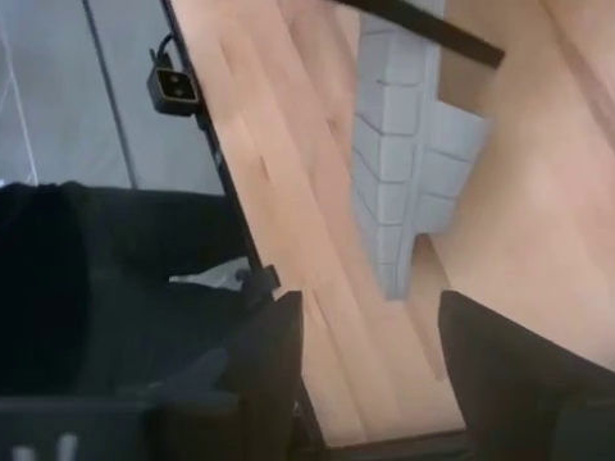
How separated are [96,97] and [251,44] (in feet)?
9.29

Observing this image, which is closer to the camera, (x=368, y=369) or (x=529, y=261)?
(x=529, y=261)

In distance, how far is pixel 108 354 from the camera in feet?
1.98

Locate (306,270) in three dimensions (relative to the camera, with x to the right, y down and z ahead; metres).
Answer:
(0.000, 0.039, 0.404)

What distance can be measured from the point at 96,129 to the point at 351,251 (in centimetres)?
299.0

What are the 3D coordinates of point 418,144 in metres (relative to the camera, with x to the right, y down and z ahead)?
(0.060, -0.047, 0.219)

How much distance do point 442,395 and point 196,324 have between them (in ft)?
1.46

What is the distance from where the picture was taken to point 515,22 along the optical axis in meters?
0.25

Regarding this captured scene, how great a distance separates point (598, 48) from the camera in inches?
8.73

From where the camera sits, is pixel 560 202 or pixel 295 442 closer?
pixel 560 202

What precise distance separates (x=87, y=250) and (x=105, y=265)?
1.48 inches

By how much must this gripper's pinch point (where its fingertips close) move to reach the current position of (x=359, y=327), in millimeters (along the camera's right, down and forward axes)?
(28, 67, 257)

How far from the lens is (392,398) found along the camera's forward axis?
0.34 meters

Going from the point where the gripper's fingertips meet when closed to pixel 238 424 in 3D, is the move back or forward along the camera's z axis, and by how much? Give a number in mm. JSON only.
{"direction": "back", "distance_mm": 53}

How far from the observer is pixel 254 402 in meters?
0.06

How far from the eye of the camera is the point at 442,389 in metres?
0.31

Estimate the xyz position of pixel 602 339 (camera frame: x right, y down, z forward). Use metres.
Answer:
(0.176, 0.065, 0.231)

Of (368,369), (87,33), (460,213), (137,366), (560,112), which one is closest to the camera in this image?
(560,112)

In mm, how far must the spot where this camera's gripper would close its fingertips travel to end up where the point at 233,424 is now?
62

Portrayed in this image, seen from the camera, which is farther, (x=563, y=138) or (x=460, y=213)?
(x=460, y=213)

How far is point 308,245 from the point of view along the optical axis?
1.314ft

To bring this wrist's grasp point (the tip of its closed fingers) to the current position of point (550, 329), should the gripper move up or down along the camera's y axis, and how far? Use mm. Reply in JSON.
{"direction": "down", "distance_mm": 45}

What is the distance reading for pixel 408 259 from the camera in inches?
9.56

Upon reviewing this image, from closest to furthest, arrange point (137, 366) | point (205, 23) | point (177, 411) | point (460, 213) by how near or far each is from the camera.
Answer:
point (177, 411) < point (460, 213) < point (205, 23) < point (137, 366)

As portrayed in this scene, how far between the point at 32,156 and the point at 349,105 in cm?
426.0

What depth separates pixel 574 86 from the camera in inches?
9.12

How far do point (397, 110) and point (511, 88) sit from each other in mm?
97
